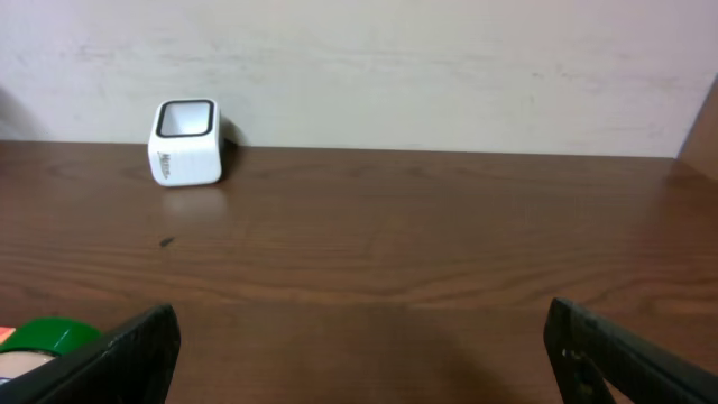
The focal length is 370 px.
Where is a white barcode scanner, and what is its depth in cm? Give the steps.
Position in the image: (185, 138)
Opposite edges: (148, 142), (222, 142)
Size in pixels = 222 - 148 = 74 px
Physical size ~ 9.0 cm
Depth = focal length * physical size / size in pixels = 370 * 9.0 / 74 = 45.0 cm
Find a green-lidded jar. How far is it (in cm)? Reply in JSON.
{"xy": [53, 336], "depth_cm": 20.9}
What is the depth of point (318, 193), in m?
0.482
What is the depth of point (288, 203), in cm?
45.9
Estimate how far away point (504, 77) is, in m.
0.551
